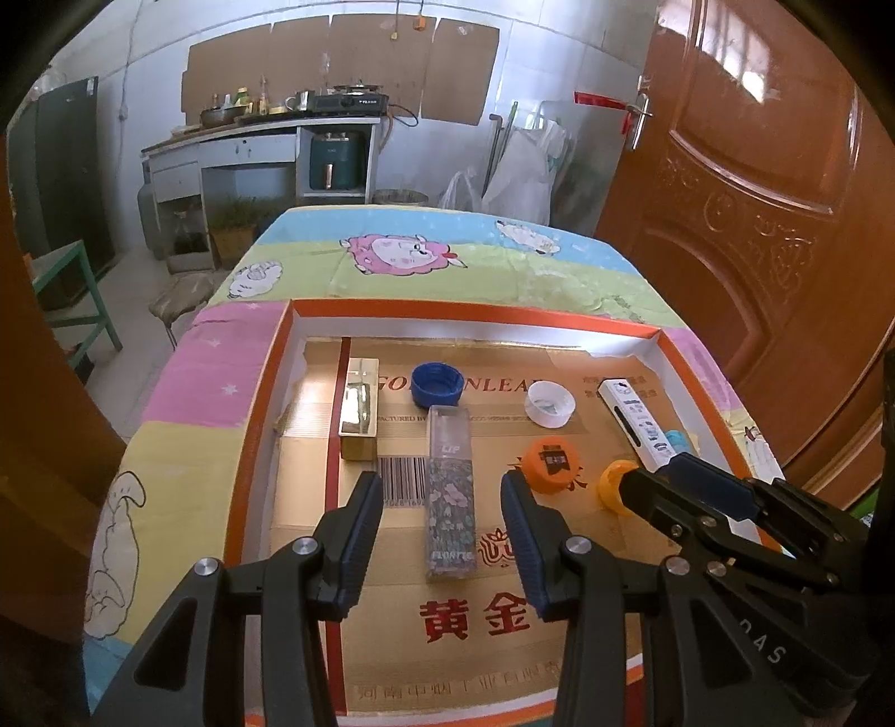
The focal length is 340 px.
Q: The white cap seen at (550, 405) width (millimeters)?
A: 31 mm.
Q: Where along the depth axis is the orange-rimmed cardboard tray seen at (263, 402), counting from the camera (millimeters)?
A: 156 mm.
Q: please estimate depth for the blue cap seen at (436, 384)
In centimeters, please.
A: 20.0 cm.
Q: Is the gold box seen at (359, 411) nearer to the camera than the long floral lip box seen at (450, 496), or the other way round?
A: The long floral lip box.
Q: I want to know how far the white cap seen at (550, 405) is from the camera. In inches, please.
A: 7.8 in.
